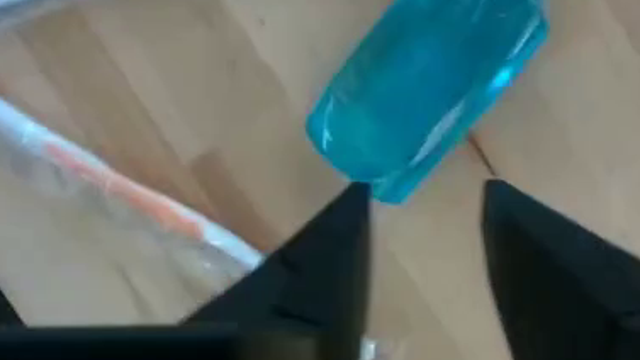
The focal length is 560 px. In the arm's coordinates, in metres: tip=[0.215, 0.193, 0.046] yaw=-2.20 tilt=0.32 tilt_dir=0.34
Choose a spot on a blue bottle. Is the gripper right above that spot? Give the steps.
Blue bottle: pixel (437, 70)
Spot straight below the gripper: (471, 144)
Gap right in the image ≈ -0.006 m
Gap up in the image ≈ 0.024 m
Image right, in the arm's axes = (cos(yaw), sin(yaw)) = (cos(-2.20), sin(-2.20)) = (-0.589, -0.808)
Image up, in the arm's axes = (-sin(yaw), cos(yaw)) = (0.808, -0.589)
Move = gap right * image right + gap up * image up = -0.006 * (-0.589, -0.808) + 0.024 * (0.808, -0.589) = (0.023, -0.009) m
New position = tip + move = (0.215, 0.193) + (0.023, -0.009) = (0.238, 0.184) m
Distance to move = sqrt(0.023^2 + (-0.009)^2) = 0.025 m
Lined up (within 0.02 m)? 0.025 >= 0.02, so no
